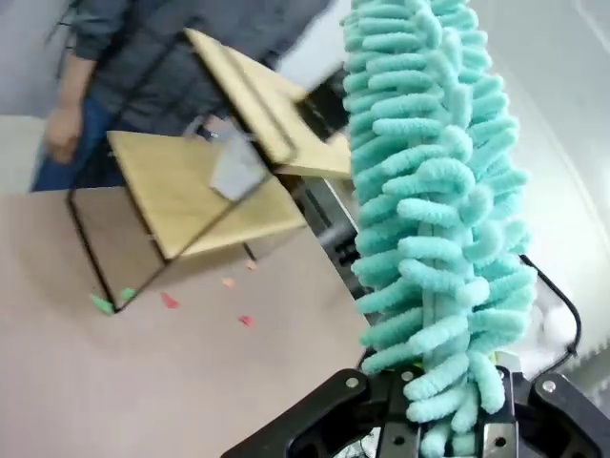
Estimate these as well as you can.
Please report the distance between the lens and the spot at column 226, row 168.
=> 43.0 centimeters
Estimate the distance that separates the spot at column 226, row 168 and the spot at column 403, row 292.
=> 36.5 centimeters
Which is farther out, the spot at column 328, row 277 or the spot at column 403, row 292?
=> the spot at column 328, row 277
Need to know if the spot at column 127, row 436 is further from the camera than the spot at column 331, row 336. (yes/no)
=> no
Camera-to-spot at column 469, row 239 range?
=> 10.4 centimeters
